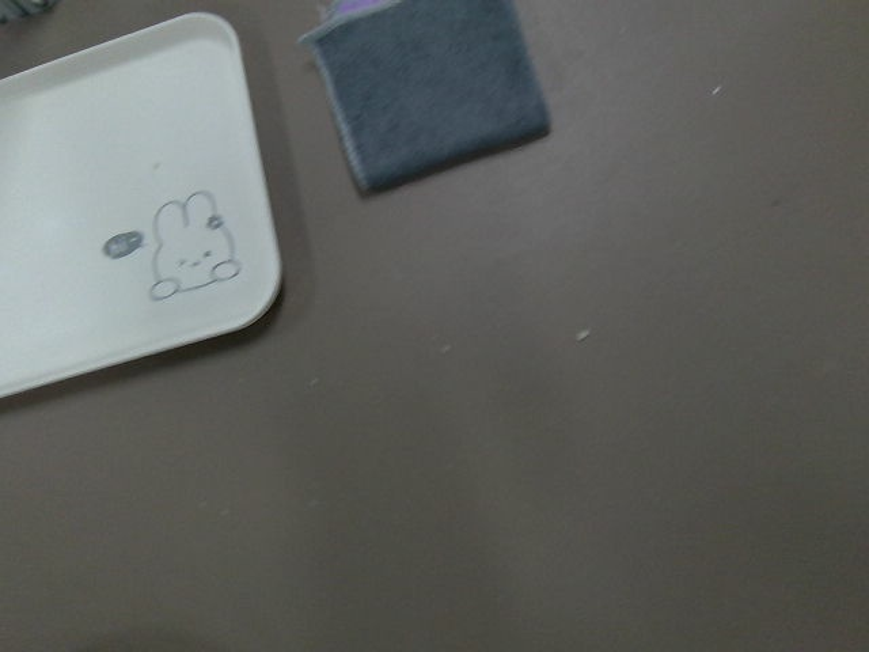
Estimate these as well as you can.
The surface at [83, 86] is 0.0 cm above the table.
